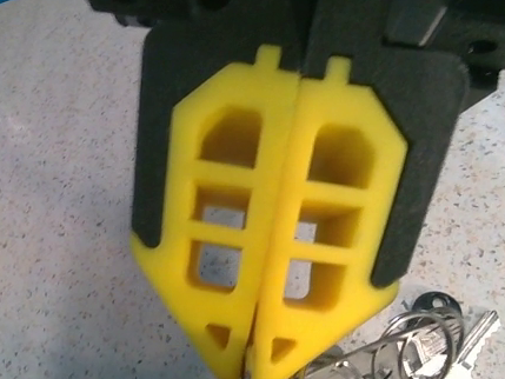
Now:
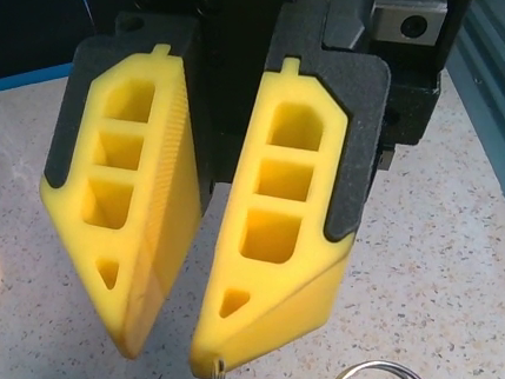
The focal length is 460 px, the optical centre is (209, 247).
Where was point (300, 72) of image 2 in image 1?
moved
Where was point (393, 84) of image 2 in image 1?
moved
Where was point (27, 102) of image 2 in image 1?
out of view
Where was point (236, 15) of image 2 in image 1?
moved
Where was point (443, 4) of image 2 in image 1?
moved
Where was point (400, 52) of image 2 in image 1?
moved
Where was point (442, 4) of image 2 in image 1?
moved
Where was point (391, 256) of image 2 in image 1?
hidden
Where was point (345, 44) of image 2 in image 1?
moved
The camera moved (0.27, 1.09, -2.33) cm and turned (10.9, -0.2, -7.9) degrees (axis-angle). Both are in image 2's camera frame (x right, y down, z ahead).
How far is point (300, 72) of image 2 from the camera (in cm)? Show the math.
Match in image 1: it moved, so can't triangulate
Depth by eye ≈ 9.5 cm
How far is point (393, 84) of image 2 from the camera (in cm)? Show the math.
Match in image 1: it moved, so can't triangulate
Depth by eye ≈ 11.9 cm
